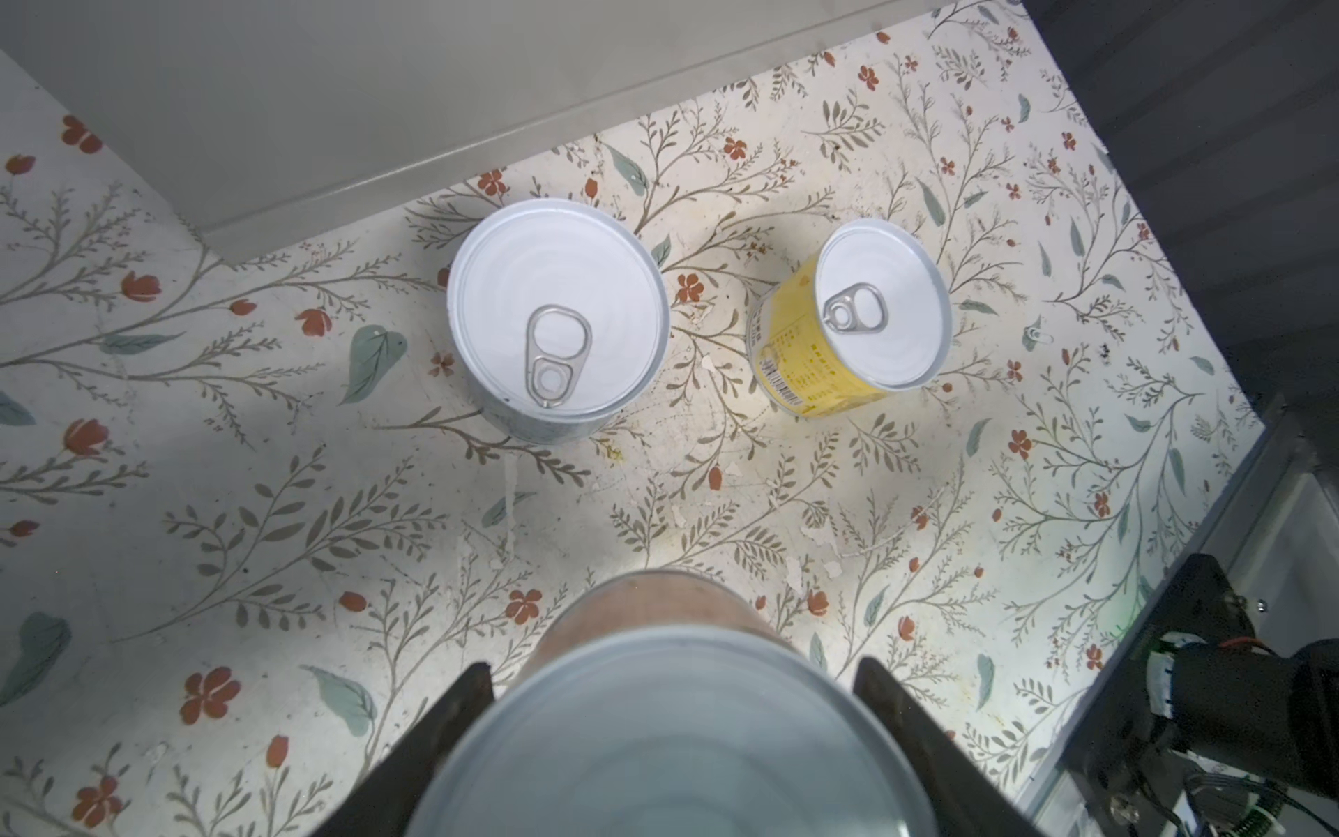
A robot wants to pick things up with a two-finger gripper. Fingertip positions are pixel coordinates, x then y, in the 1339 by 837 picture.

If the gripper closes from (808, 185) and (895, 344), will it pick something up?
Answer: No

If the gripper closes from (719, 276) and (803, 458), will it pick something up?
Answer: No

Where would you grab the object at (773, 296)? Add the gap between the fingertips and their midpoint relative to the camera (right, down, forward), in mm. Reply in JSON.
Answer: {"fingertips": [[796, 246], [883, 414]], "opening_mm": 90, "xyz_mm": [85, -41, 236]}

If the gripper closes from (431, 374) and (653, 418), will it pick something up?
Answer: Yes

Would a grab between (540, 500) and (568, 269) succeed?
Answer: No

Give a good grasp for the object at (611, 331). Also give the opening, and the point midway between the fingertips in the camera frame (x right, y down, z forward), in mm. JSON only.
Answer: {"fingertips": [[441, 301], [663, 373]], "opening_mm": 90, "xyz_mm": [-45, -30, 190]}

